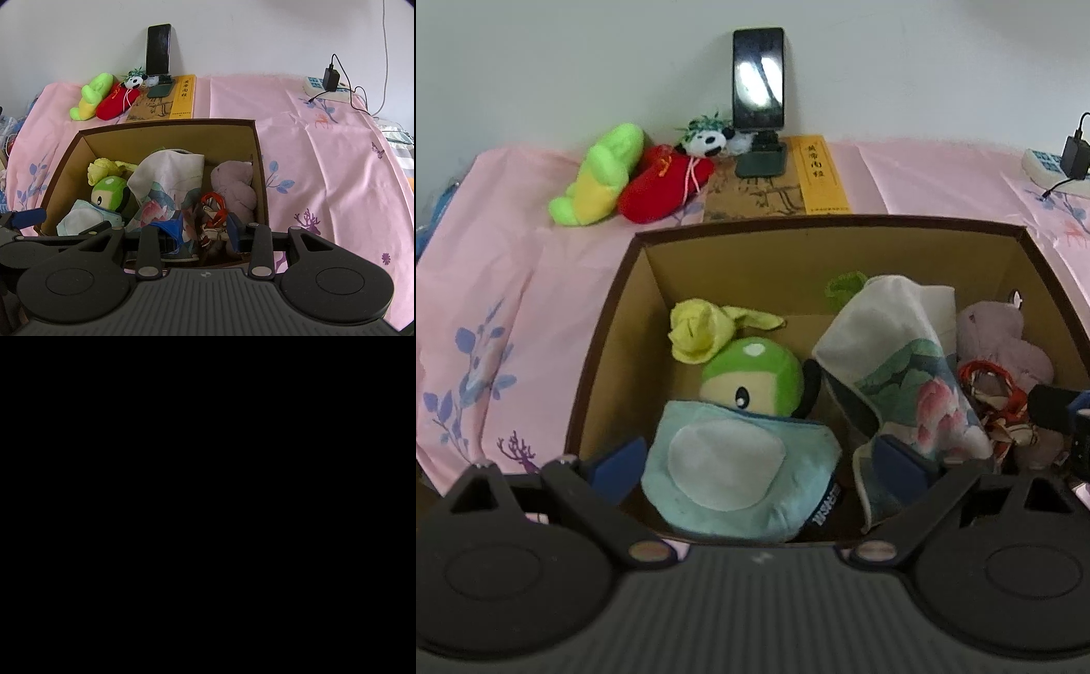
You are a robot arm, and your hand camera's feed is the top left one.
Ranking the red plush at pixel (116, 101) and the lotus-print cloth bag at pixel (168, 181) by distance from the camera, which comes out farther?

the red plush

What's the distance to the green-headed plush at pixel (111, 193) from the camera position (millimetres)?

259 millimetres

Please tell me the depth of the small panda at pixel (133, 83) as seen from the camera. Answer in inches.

19.5 inches

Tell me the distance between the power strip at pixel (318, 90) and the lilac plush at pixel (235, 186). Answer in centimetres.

44.9 centimetres

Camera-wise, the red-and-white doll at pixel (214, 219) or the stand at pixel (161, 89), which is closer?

the red-and-white doll

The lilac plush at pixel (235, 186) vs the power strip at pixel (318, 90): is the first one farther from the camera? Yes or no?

no

